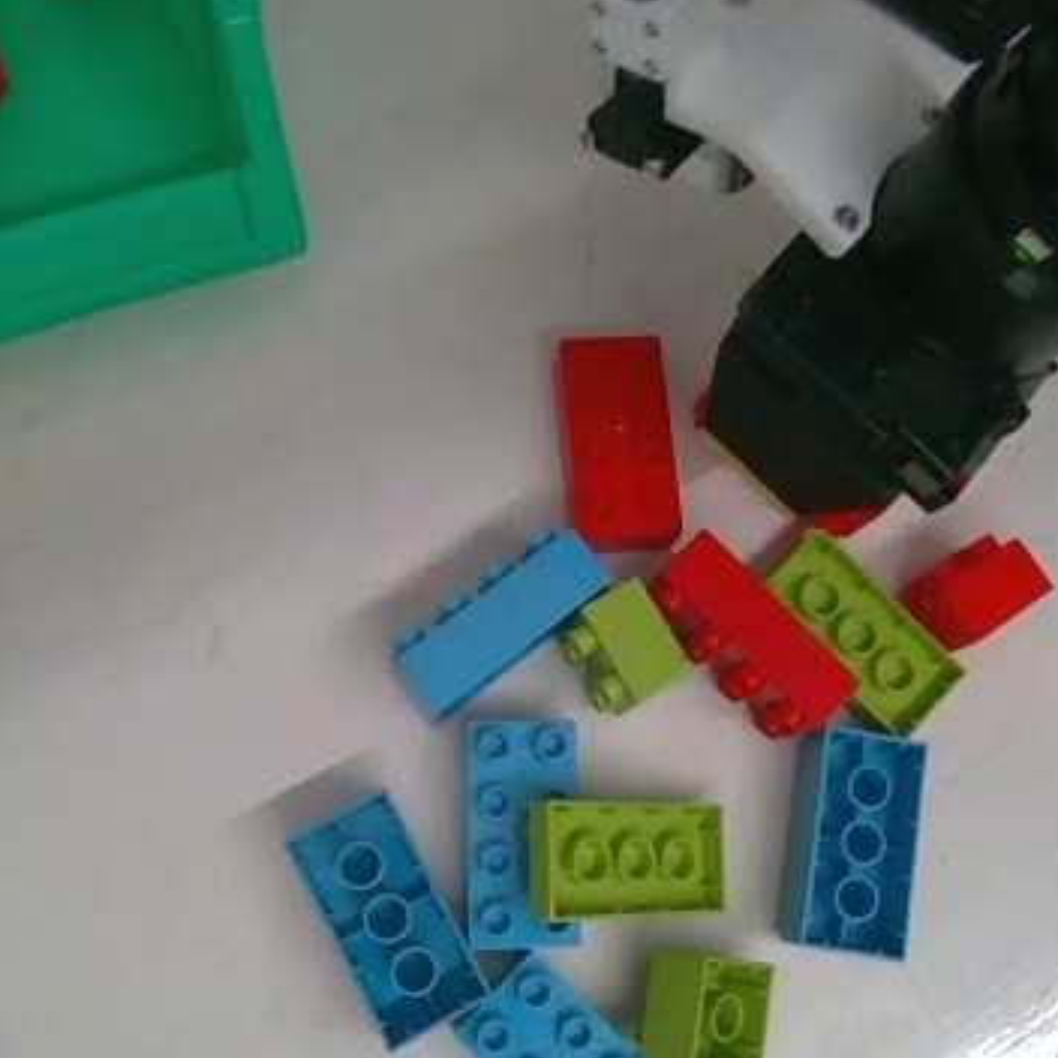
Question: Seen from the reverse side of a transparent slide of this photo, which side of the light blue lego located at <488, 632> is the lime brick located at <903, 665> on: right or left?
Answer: left

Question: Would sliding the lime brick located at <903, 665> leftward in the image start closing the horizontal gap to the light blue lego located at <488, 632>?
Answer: yes

